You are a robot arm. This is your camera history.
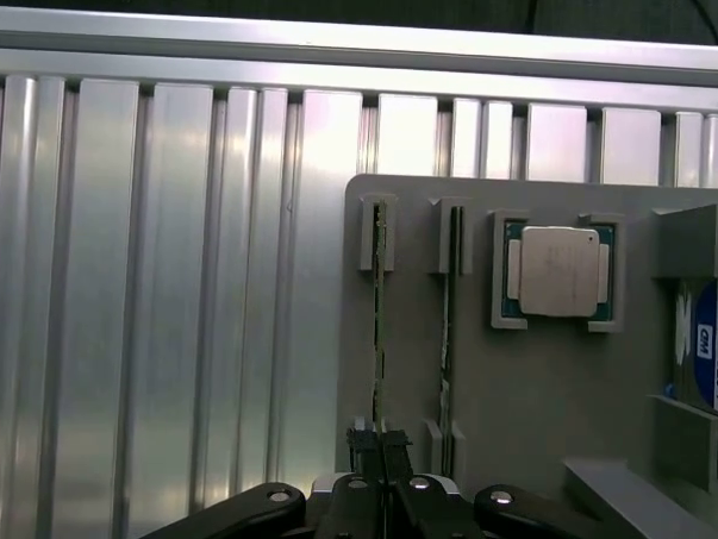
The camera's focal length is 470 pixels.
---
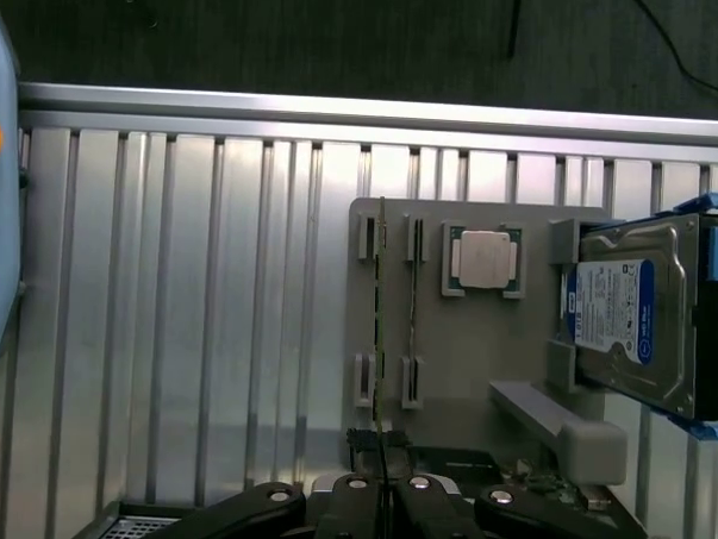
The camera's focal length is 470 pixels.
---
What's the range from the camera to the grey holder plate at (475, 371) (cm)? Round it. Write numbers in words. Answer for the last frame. thirty-seven centimetres
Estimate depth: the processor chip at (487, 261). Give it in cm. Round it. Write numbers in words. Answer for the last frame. thirty-six centimetres
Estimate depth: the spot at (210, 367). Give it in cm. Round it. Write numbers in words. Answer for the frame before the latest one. twenty-four centimetres
